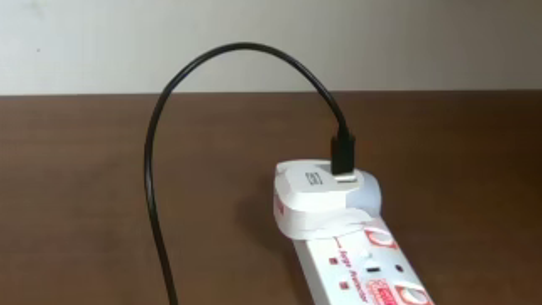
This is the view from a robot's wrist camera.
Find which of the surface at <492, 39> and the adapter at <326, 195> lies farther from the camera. the surface at <492, 39>
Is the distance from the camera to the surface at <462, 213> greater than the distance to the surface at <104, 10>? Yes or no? no
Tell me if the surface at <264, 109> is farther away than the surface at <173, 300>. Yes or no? yes
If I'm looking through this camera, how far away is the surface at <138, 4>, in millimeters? approx. 564 mm
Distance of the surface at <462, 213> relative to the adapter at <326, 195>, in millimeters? approx. 162 mm
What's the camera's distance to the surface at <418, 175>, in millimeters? approx. 509 mm
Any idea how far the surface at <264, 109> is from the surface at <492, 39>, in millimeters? approx. 301 mm
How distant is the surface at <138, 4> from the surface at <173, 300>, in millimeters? approx. 355 mm
